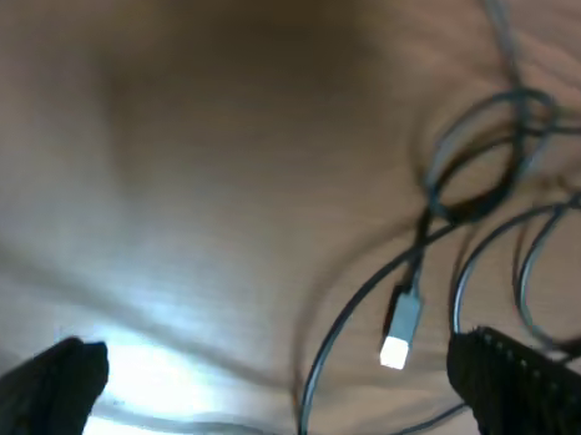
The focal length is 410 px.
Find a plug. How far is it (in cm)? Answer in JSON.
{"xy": [407, 305], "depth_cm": 22.5}
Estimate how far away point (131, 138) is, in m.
0.179
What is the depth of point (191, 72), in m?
0.183
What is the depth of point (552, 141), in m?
0.241
